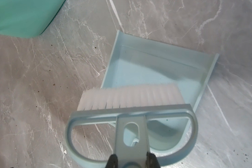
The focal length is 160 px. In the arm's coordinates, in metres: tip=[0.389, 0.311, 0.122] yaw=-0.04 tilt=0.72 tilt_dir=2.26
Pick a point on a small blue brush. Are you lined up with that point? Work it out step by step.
Small blue brush: pixel (132, 116)
Where the gripper would land if lowered vertically: (174, 122)
Offset right in the picture: about -0.006 m
Offset up in the picture: about 0.023 m
Picture right, in the arm's axes = (cos(yaw), sin(yaw)) = (cos(-0.04), sin(-0.04)) = (0.999, -0.040)
Picture up, in the arm's axes = (-sin(yaw), cos(yaw)) = (0.040, 0.999)
Move = offset right * picture right + offset up * picture up = -0.006 * (0.999, -0.040) + 0.023 * (0.040, 0.999) = (-0.005, 0.023) m
Target = tip + move = (0.389, 0.311) + (-0.005, 0.023) = (0.384, 0.334) m
Length of the move = sqrt((-0.005)^2 + 0.023^2) = 0.024 m
Lined up (within 0.02 m)? 0.024 >= 0.02, so no
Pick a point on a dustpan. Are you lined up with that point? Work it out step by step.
Dustpan: pixel (155, 69)
Where the gripper would land if lowered vertically: (174, 122)
Offset right in the picture: about -0.024 m
Offset up in the picture: about 0.061 m
Picture right, in the arm's axes = (cos(yaw), sin(yaw)) = (cos(-0.04), sin(-0.04)) = (0.999, -0.040)
Picture up, in the arm's axes = (-sin(yaw), cos(yaw)) = (0.040, 0.999)
Move = offset right * picture right + offset up * picture up = -0.024 * (0.999, -0.040) + 0.061 * (0.040, 0.999) = (-0.022, 0.062) m
Target = tip + move = (0.389, 0.311) + (-0.022, 0.062) = (0.367, 0.373) m
Length of the move = sqrt((-0.022)^2 + 0.062^2) = 0.066 m
Lined up (within 0.02 m)? 0.066 >= 0.02, so no
